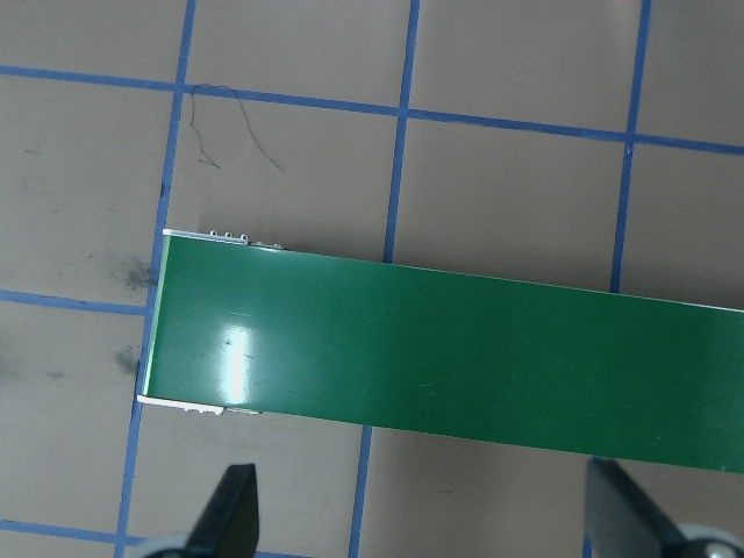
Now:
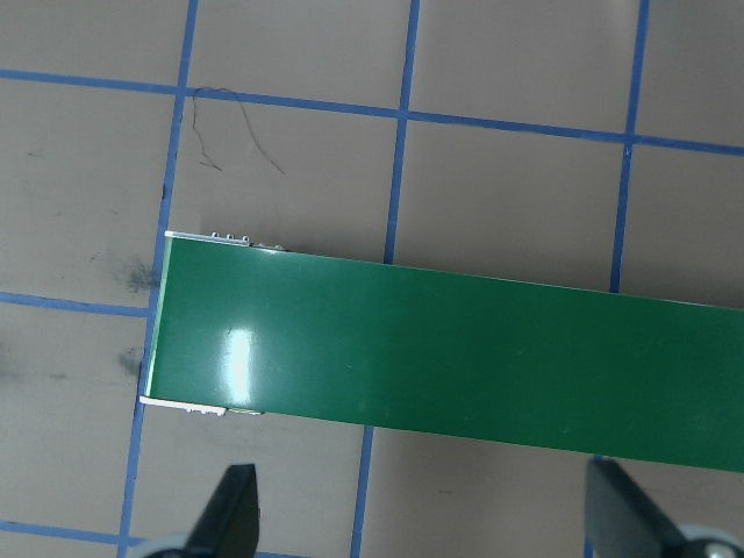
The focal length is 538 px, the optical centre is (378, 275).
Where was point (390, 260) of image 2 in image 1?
[389, 260]
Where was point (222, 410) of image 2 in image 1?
[220, 410]
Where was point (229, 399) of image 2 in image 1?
[227, 398]
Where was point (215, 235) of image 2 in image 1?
[213, 233]
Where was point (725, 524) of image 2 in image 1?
[725, 525]
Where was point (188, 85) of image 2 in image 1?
[187, 82]
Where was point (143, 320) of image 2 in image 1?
[141, 318]
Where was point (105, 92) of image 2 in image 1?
[103, 89]
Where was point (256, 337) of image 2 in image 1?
[254, 337]
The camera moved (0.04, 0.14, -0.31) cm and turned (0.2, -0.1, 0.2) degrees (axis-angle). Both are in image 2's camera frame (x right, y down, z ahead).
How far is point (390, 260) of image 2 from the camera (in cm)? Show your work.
Match in image 1: (389, 260)
Lens distortion: small
Corrected for the turn = (389, 260) rotated by (-0.2, 0.1, -0.2) degrees = (390, 262)
Parallax in y = 262 - 260 = 2 px, too small to triangulate
Estimated depth: about 57.5 cm
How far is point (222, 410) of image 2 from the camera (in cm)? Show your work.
Match in image 1: (220, 410)
Lens distortion: small
Corrected for the turn = (220, 410) rotated by (-0.2, 0.1, -0.2) degrees = (221, 412)
Parallax in y = 412 - 410 = 2 px, too small to triangulate
Estimated depth: about 50.1 cm
